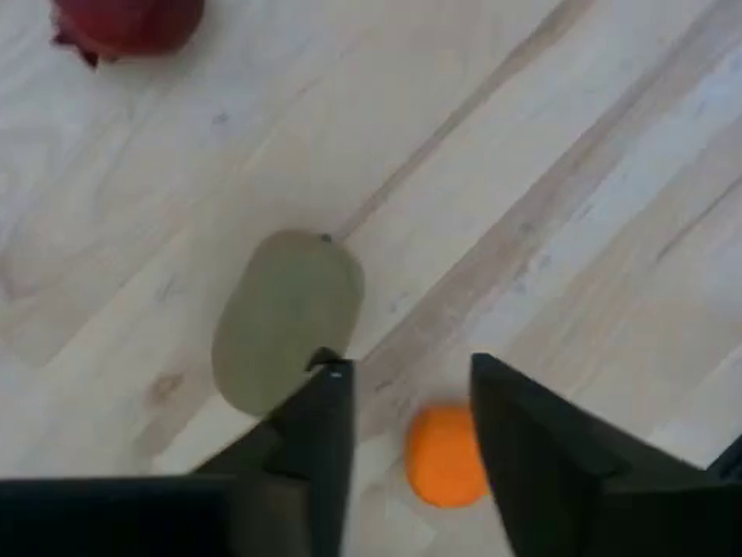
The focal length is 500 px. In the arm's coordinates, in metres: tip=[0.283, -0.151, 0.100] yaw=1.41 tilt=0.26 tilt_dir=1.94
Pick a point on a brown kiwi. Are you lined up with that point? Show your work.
Brown kiwi: at (286, 316)
Where the gripper would land: (336, 279)
Gap right in the image ≈ -0.022 m
Gap up in the image ≈ -0.010 m
Image right, in the arm's axes = (cos(yaw), sin(yaw)) = (cos(1.41), sin(1.41)) = (0.160, 0.987)
Image up, in the arm's axes = (-sin(yaw), cos(yaw)) = (-0.987, 0.160)
Move = gap right * image right + gap up * image up = -0.022 * (0.160, 0.987) + (-0.010) * (-0.987, 0.160) = (0.006, -0.023) m
New position = tip + move = (0.283, -0.151) + (0.006, -0.023) = (0.289, -0.174) m
Distance to move = sqrt(0.006^2 + (-0.023)^2) = 0.024 m
Lined up (within 0.02 m)? 0.024 >= 0.02, so no
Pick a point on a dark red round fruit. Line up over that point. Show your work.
Dark red round fruit: at (130, 23)
Where the gripper would land: (336, 279)
Gap right in the image ≈ -0.065 m
Gap up in the image ≈ 0.086 m
Image right, in the arm's axes = (cos(yaw), sin(yaw)) = (cos(1.41), sin(1.41)) = (0.160, 0.987)
Image up, in the arm's axes = (-sin(yaw), cos(yaw)) = (-0.987, 0.160)
Move = gap right * image right + gap up * image up = -0.065 * (0.160, 0.987) + 0.086 * (-0.987, 0.160) = (-0.095, -0.050) m
New position = tip + move = (0.283, -0.151) + (-0.095, -0.050) = (0.188, -0.201) m
Distance to move = sqrt((-0.095)^2 + (-0.050)^2) = 0.107 m
Already lined up (within 0.02 m)? 0.107 >= 0.02, so no
